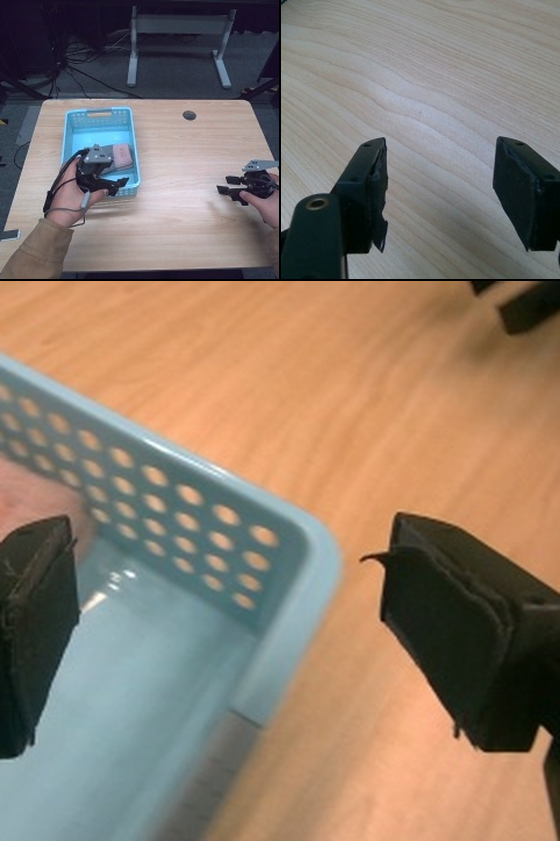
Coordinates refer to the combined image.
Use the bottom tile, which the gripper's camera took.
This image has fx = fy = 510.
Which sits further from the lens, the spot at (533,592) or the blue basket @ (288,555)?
the blue basket @ (288,555)
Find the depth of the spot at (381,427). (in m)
0.314 metres
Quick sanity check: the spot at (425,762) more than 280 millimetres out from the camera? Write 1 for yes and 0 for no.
0
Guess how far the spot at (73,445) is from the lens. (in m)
0.190 metres
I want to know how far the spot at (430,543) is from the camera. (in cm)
9.5 centimetres
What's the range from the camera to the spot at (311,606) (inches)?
5.8 inches
